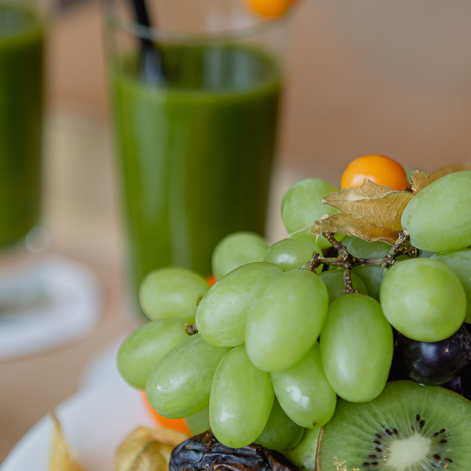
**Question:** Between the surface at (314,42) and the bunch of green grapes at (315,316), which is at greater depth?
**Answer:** the surface at (314,42)

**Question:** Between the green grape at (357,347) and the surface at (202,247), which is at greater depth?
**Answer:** the surface at (202,247)

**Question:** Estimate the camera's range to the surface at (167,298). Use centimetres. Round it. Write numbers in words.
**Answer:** thirty-four centimetres

